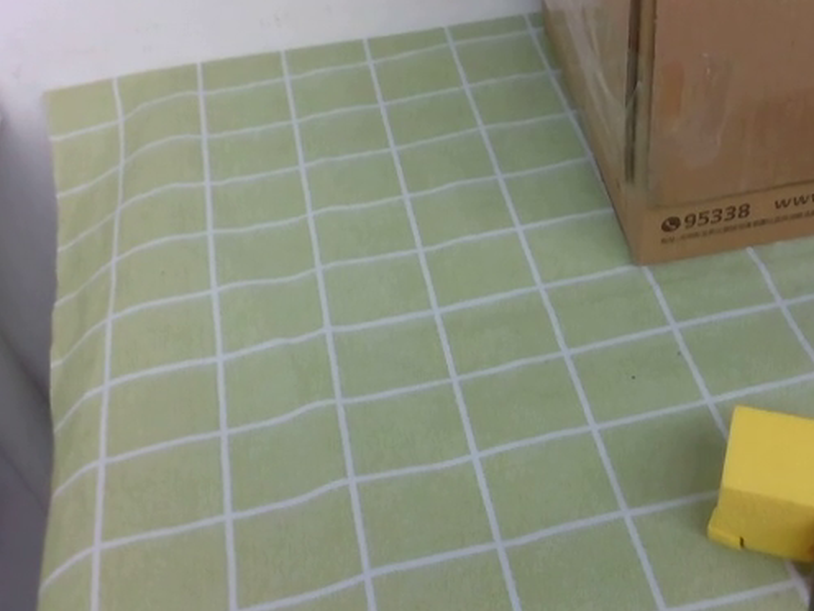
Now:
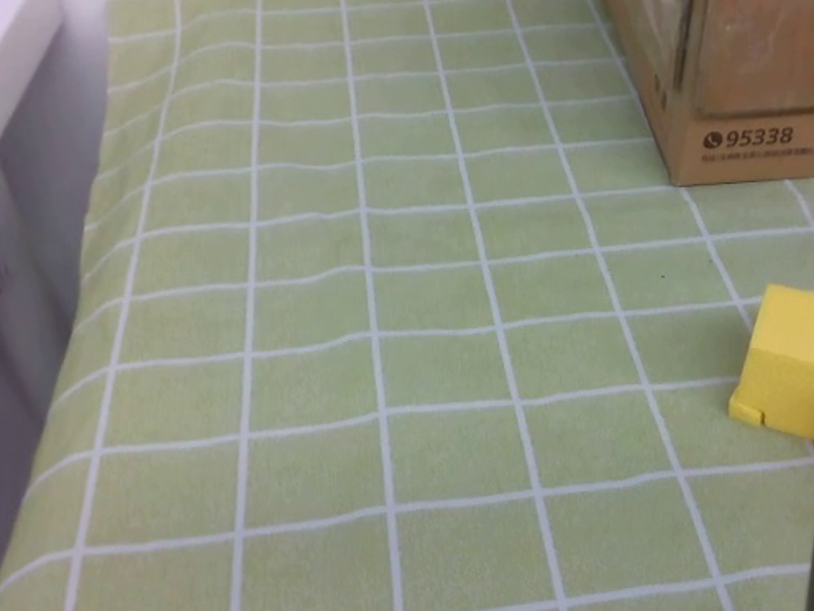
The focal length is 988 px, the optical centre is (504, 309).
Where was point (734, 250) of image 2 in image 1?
[701, 338]
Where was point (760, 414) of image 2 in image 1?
[739, 539]
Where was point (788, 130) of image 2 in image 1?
[745, 206]
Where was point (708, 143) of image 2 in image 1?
[666, 227]
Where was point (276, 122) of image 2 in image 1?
[231, 229]
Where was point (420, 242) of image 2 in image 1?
[389, 361]
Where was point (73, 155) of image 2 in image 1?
[32, 240]
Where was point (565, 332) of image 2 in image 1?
[541, 455]
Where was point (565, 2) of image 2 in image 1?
[512, 47]
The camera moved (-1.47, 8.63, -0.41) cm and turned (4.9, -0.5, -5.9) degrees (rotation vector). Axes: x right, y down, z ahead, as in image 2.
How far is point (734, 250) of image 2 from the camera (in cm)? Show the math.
Match in image 1: (701, 338)
Lens distortion: small
Corrected for the turn = (701, 338) rotated by (-4.9, 0.5, 5.9) degrees = (703, 444)
Parallax in y = 444 − 250 = 194 px
Pixels from centre = 444 − 309 = 135 px
Depth = (focal length × move down − pixels from centre × move ahead) / parallax = (988 × 8.63 − 135 × (-0.41)) / 194 = (8526.44 − (-55.35)) / 194 = 8581.79 / 194 = 44.2 cm
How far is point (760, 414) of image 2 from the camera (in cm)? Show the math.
Match in image 1: (739, 539)
Lens distortion: small
Corrected for the turn = (739, 539) rotated by (-4.9, 0.5, 5.9) degrees = (724, 655)
Parallax in y = 655 − 414 = 241 px
Pixels from centre = 655 − 309 = 346 px
Depth = (focal length × move down − pixels from centre × move ahead) / parallax = (988 × 8.63 − 346 × (-0.41)) / 241 = (8526.44 − (-141.86)) / 241 = 8668.3 / 241 = 36.0 cm
